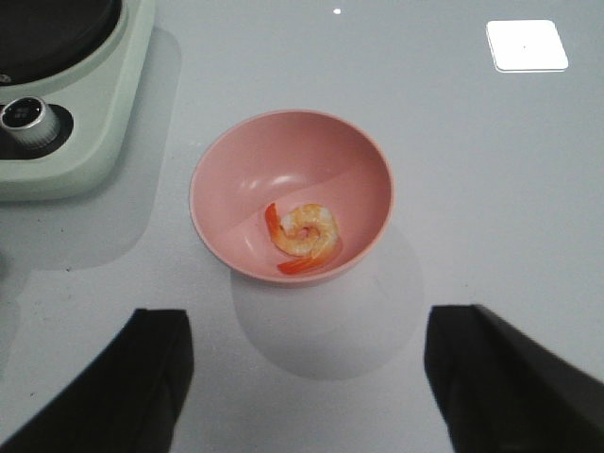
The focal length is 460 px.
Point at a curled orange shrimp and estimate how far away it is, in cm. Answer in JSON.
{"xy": [307, 235], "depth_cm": 33.8}
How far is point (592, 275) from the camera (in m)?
0.332
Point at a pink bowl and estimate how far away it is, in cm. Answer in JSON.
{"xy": [288, 158], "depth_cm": 35.9}
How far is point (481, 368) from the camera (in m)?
0.089
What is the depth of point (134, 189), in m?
0.383
